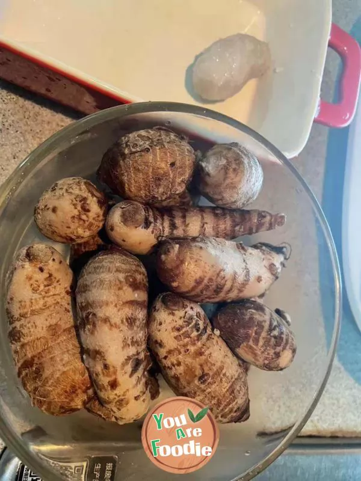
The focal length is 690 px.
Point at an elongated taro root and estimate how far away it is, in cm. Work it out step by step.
Position in the image: (181, 223)
Opposite edges: (105, 225), (284, 220)
Size in pixels = sqrt((284 - 105)^2 + (225 - 220)^2) = 179 px
True size: about 11.3 cm
Depth = focal length * true size / size in pixels = 690 * 11.3 / 179 = 43.6 cm
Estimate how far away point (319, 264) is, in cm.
49.4
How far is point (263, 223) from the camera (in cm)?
46.2
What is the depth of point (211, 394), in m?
0.421
